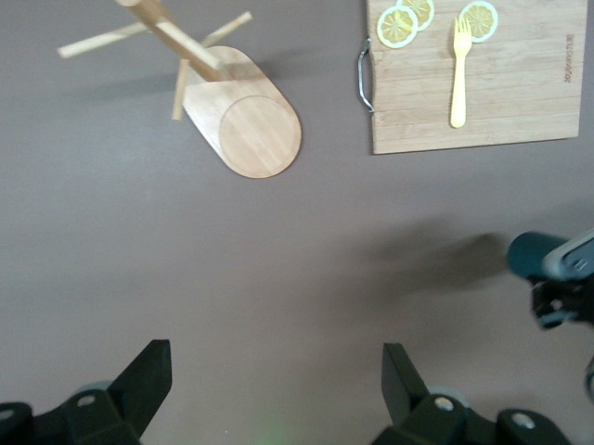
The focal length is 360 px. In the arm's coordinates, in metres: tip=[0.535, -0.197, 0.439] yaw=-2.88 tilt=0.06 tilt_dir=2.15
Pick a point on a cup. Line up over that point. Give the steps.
Cup: at (537, 255)
Going straight down, the gripper lands at: (288, 223)
Gap right in the image ≈ 0.308 m
Gap up in the image ≈ -0.019 m
Image right, in the arm's axes = (cos(yaw), sin(yaw)) = (cos(-2.88), sin(-2.88)) = (-0.966, -0.259)
Image up, in the arm's axes = (-sin(yaw), cos(yaw)) = (0.259, -0.966)
Move = gap right × image right + gap up × image up = 0.308 × (-0.966, -0.259) + (-0.019) × (0.259, -0.966) = (-0.302, -0.061) m
Target = tip + move = (0.535, -0.197) + (-0.302, -0.061) = (0.233, -0.258) m
Length of the move = √((-0.302)² + (-0.061)²) = 0.308 m
Lined up to begin with (within 0.02 m)? 0.308 ≥ 0.02, so no
